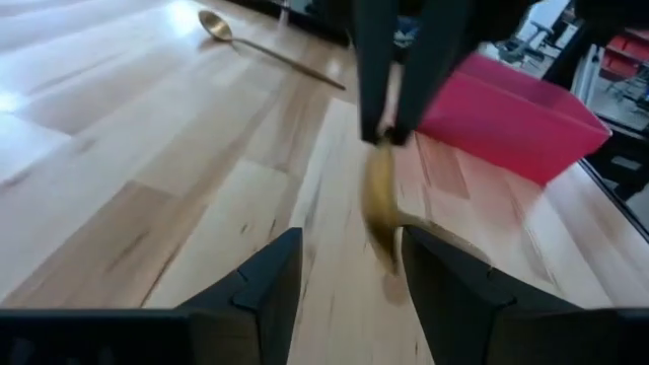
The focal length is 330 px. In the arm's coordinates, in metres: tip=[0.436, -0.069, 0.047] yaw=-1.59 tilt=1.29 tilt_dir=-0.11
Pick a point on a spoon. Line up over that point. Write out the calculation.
Spoon: pixel (213, 21)
Going straight down, the gripper lands at: (357, 242)
Offset right in the picture ≈ -0.131 m
Offset up in the picture ≈ 0.317 m
Picture right, in the arm's axes = (cos(yaw), sin(yaw)) = (cos(-1.59), sin(-1.59)) = (-0.019, -1.000)
Picture up, in the arm's axes = (-sin(yaw), cos(yaw)) = (1.000, -0.019)
Move = offset right · picture right + offset up · picture up = -0.131 · (-0.019, -1.000) + 0.317 · (1.000, -0.019) = (0.319, 0.125) m
New position = tip + move = (0.436, -0.069) + (0.319, 0.125) = (0.755, 0.056) m
Length of the move = √(0.319² + 0.125²) = 0.343 m
Lined up already (within 0.02 m)? 0.343 ≥ 0.02, so no
